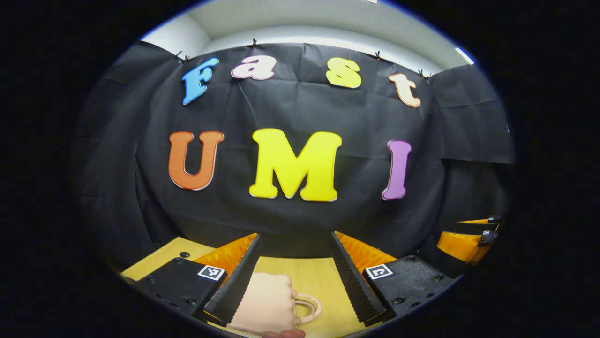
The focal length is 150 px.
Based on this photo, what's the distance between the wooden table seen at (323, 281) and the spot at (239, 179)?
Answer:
Approximately 54.6 centimeters.
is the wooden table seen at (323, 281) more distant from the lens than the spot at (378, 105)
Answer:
no
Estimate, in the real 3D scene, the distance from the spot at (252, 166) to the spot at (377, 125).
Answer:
Close to 54.3 centimeters.
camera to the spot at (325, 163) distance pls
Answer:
53.2 centimeters or so.
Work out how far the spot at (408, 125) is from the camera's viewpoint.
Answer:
54.0 centimeters from the camera.
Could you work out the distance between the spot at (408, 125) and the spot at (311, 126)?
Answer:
Estimated: 48.1 centimeters.
